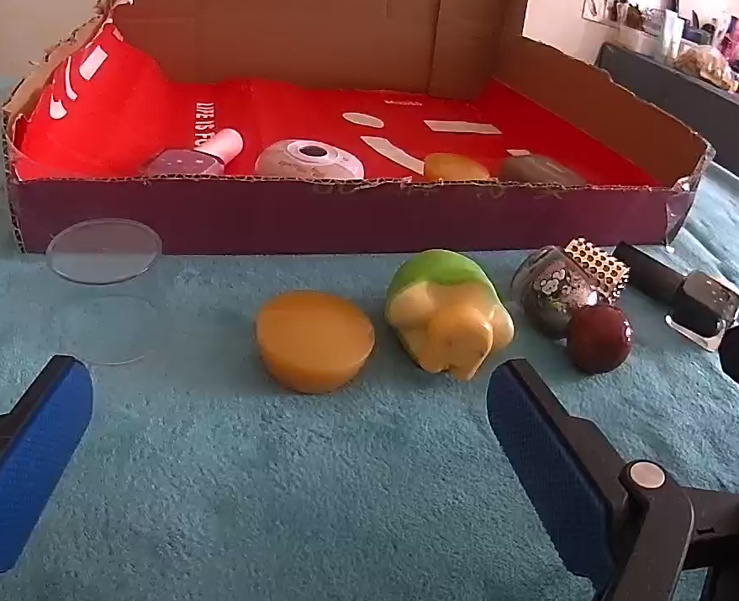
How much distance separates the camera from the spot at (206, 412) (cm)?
About 14.6 cm.
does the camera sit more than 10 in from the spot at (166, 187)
Nope.
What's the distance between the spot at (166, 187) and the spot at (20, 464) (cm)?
About 12.3 cm.
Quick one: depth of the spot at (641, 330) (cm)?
About 21.7 cm.
